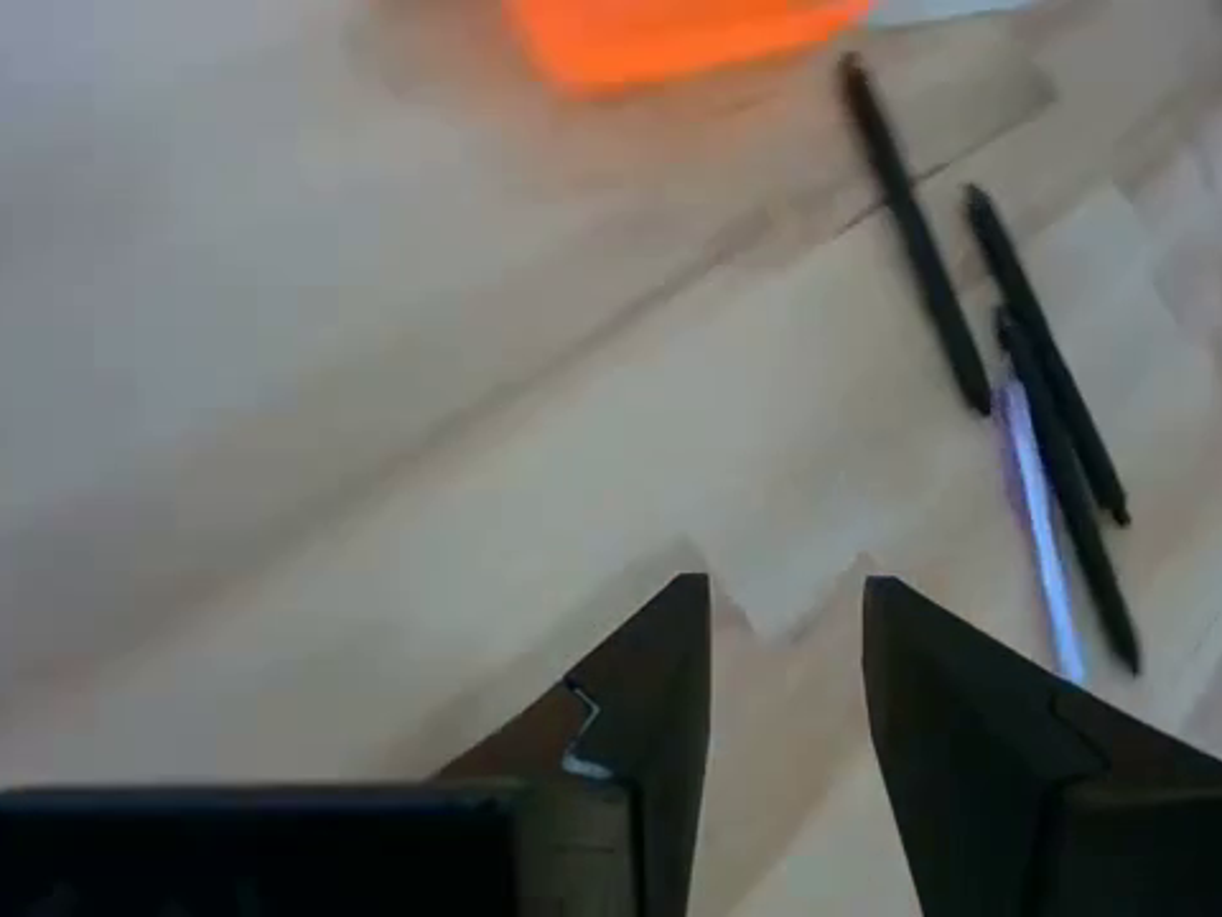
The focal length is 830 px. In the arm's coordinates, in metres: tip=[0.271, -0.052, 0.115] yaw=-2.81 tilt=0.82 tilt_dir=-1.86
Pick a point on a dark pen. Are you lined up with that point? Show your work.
Dark pen: pixel (1019, 345)
Where the gripper would land, going straight down: (495, 658)
Error right in the picture ≈ 0.188 m
Error up in the picture ≈ 0.121 m
Picture right, in the arm's axes = (cos(yaw), sin(yaw)) = (cos(-2.81), sin(-2.81)) = (-0.946, -0.326)
Picture up, in the arm's axes = (-sin(yaw), cos(yaw)) = (0.326, -0.946)
Move = error right × picture right + error up × picture up = 0.188 × (-0.946, -0.326) + 0.121 × (0.326, -0.946) = (-0.138, -0.176) m
Target = tip + move = (0.271, -0.052) + (-0.138, -0.176) = (0.133, -0.228) m
Length of the move = √((-0.138)² + (-0.176)²) = 0.224 m
Lined up (within 0.02 m)? 0.224 ≥ 0.02, so no
